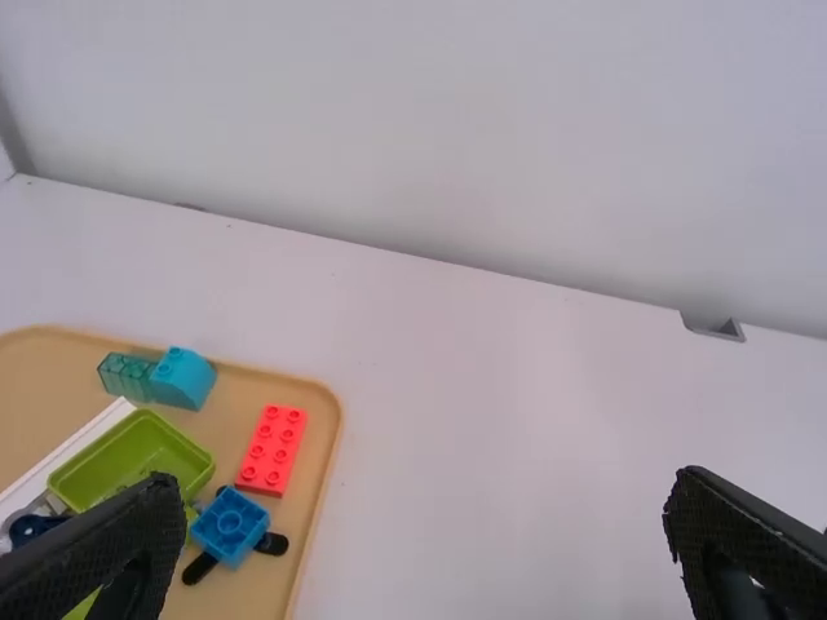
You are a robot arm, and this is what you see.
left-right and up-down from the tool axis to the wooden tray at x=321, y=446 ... Left 3.0 inches and down 6.8 inches
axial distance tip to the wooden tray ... 8.4 inches
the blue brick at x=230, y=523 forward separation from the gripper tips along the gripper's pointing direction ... 5.5 inches
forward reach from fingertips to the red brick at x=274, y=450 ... 7.8 inches
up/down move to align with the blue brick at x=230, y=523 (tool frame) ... Down 6.5 inches
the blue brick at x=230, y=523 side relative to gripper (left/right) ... Left
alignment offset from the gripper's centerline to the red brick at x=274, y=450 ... Left 4.1 inches and down 6.4 inches
